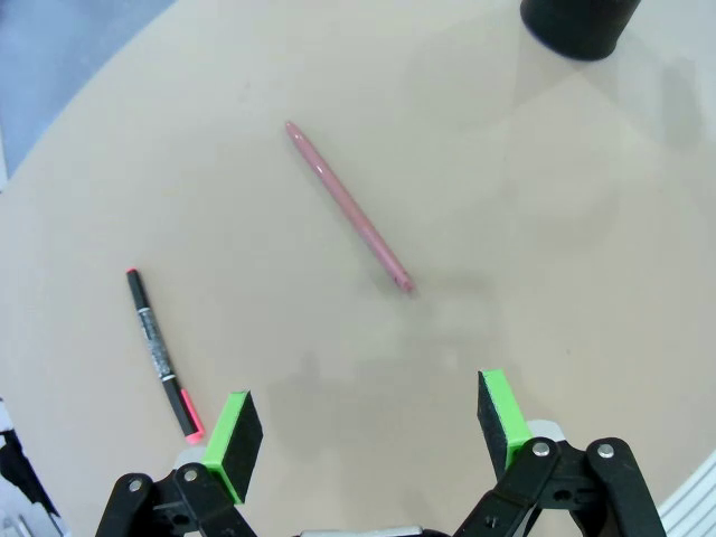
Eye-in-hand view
1. I want the one farther from the camera, the point at 60,387 or the point at 383,385.
A. the point at 383,385
B. the point at 60,387
B
2. If I'm looking through this camera, how far away is the red-brown pen at 347,207?
A. 3.4 inches
B. 17.5 inches
C. 5.9 inches
D. 10.1 inches
D
3. Need to know the nearer one: the point at 558,365 or the point at 81,260.
A. the point at 81,260
B. the point at 558,365
B
4. Let me know whether the point at 478,37 is farther from the camera than 4 inches.
A. Yes
B. No
A
5. Distance from the red-brown pen at 347,207 to the point at 558,365?
A. 4.7 inches
B. 9.4 inches
C. 6.6 inches
C
6. 20 inches: is the point at 514,159 farther than that from the camera?
A. No
B. Yes
A
